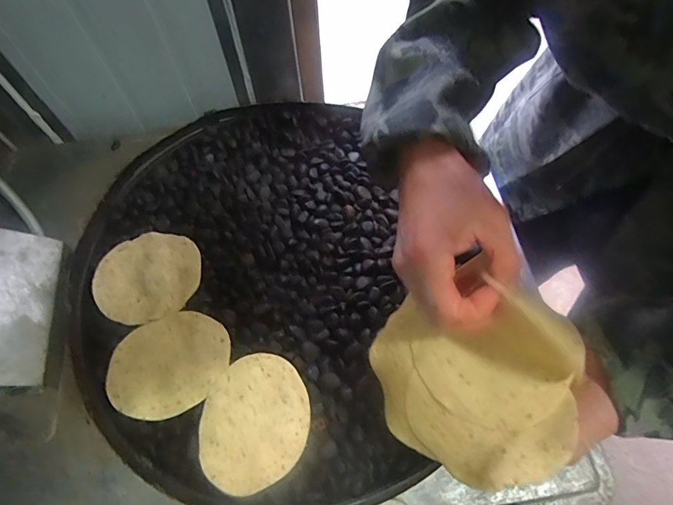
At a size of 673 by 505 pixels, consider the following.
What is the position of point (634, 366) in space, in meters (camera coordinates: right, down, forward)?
(0.226, 0.086, 0.330)

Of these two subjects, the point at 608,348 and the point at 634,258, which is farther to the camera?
the point at 634,258

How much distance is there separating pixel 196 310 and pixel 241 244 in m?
0.107

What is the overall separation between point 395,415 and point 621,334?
206mm

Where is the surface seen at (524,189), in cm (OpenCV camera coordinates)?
(27.0, -9.1, 62.6)

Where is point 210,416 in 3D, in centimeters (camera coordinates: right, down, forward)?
(-13.9, 18.2, 48.0)

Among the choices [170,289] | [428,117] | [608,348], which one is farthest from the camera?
[170,289]

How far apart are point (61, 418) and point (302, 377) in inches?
12.06

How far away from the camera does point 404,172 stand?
1.088 ft

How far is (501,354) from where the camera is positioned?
1.195ft

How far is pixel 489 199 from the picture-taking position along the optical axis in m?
0.292

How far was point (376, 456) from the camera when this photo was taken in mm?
459

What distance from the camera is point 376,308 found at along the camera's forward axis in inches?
21.25

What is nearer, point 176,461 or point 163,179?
point 176,461

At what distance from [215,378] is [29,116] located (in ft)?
1.836

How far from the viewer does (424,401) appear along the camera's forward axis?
378 millimetres

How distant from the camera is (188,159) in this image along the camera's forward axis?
648 mm

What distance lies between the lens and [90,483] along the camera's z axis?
19.97 inches

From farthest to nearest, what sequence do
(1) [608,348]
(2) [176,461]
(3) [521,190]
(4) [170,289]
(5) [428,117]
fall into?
(3) [521,190]
(4) [170,289]
(2) [176,461]
(1) [608,348]
(5) [428,117]

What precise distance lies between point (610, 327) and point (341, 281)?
294mm

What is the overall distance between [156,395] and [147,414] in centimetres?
2.1

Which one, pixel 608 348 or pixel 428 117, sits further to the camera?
pixel 608 348

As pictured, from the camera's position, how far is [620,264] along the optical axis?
20.18 inches
